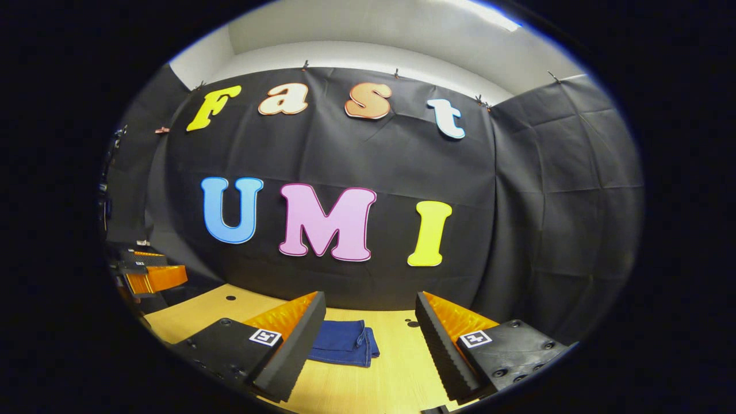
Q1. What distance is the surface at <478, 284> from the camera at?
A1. 29.5in

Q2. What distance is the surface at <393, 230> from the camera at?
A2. 27.7in

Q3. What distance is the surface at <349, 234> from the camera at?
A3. 26.7in

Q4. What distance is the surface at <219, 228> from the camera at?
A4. 24.5in

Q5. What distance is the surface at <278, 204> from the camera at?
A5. 26.3in

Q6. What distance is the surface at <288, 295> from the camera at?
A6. 27.9in

